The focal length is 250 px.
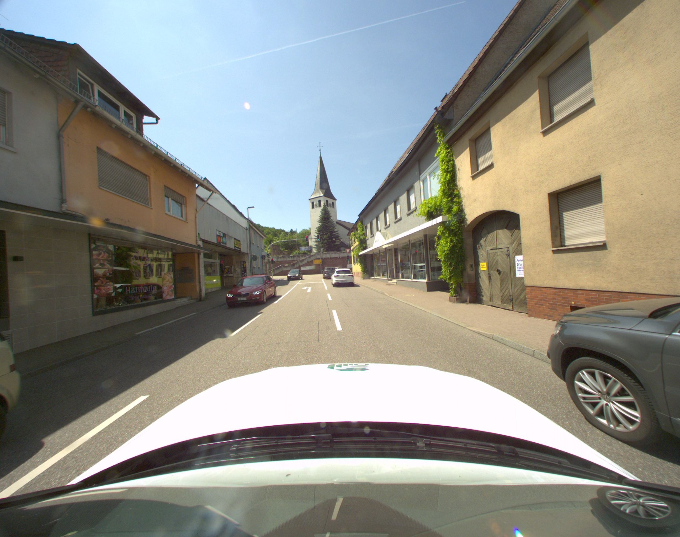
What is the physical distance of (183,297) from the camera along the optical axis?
46.1 ft

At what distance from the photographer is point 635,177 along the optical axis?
417cm

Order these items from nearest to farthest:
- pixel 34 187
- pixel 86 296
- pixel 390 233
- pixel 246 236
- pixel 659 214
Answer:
pixel 659 214, pixel 34 187, pixel 86 296, pixel 390 233, pixel 246 236

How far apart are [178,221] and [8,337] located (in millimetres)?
11477

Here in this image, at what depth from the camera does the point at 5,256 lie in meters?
5.69

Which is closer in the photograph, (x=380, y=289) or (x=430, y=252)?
(x=430, y=252)

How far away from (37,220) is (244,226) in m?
21.3

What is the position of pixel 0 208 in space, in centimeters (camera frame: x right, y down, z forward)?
(-629, -106, 464)

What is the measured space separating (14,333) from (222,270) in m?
24.8

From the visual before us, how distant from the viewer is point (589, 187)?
5119 mm

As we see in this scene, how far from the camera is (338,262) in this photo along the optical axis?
6446 cm

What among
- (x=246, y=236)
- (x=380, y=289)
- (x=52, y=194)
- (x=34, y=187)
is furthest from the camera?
(x=246, y=236)

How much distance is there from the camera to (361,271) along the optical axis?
31.9m

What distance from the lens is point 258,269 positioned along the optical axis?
31.9 metres

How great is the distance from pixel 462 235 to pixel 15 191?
12462mm

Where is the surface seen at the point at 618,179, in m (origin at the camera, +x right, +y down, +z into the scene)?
(4.74, -1.50, 4.41)

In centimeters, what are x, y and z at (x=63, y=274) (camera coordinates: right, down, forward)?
(-747, 19, 676)

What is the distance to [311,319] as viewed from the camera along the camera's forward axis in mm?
7612

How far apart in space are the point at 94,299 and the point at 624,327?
443 inches

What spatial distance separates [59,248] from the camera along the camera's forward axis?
6.71 metres

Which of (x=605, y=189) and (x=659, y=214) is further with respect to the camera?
(x=605, y=189)

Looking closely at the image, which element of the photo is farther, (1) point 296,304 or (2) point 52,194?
(1) point 296,304

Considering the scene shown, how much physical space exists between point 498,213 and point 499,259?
140 cm
